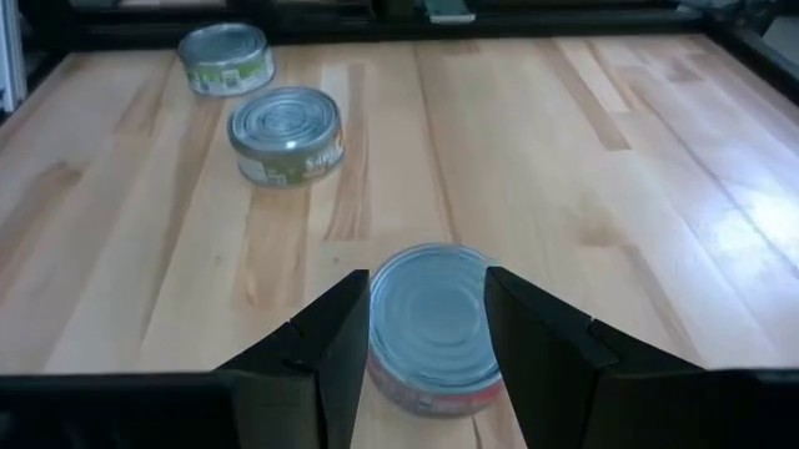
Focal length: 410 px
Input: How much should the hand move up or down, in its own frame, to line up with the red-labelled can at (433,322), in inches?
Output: The up/down move of the end effector in its own frame that lines it up with the red-labelled can at (433,322) is 2.4 in down.
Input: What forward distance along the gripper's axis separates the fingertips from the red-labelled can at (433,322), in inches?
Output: In the gripper's forward direction, the gap from the tips to the red-labelled can at (433,322) measures 2.9 in.
